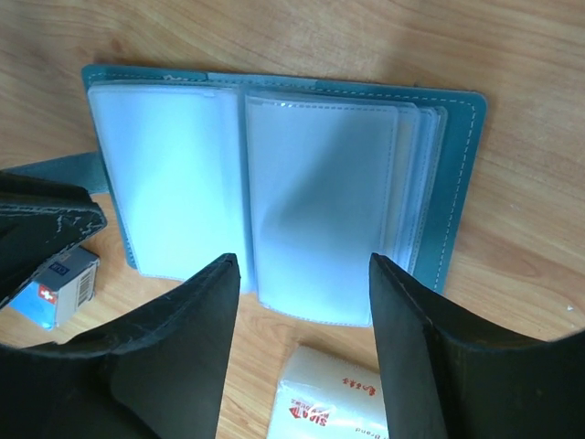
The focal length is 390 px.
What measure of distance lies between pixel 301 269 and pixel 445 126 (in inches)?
3.07

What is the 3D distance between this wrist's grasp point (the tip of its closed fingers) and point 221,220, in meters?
0.04

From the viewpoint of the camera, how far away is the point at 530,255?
0.15 metres

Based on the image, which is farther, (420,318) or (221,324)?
(221,324)

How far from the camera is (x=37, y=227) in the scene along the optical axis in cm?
15.6

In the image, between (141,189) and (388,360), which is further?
(141,189)

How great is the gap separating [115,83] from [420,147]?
11.7 centimetres

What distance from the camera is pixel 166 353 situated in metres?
0.07

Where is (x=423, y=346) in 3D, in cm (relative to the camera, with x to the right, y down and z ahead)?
(2.6, 2.5, 7.7)

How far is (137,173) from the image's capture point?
16.7 centimetres

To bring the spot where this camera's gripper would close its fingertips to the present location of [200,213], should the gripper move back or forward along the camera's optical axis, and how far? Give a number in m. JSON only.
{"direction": "forward", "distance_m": 0.022}

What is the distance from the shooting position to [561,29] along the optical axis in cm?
11.2

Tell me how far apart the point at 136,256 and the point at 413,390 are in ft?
0.49

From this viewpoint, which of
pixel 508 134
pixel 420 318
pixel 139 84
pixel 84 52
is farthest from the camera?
pixel 84 52

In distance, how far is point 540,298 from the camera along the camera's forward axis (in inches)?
6.02

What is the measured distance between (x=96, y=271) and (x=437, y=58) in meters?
0.22

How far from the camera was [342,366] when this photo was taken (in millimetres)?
199

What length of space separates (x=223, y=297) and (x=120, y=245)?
0.12m

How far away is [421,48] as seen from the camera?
0.414 feet

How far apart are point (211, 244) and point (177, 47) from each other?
0.273ft

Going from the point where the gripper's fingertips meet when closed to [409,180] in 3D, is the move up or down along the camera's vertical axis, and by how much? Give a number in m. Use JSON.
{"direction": "up", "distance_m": 0.031}

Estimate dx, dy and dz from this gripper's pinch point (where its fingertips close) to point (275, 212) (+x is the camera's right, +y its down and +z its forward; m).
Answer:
(-0.005, -0.020, 0.004)

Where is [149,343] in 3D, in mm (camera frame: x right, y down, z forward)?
(-25, 22, 70)

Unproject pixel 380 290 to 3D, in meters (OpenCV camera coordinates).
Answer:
(0.027, 0.022, 0.119)

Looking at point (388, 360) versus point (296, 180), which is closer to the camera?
point (388, 360)

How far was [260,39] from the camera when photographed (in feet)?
0.47

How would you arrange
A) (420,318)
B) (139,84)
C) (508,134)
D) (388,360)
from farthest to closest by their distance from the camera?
(139,84) → (508,134) → (388,360) → (420,318)
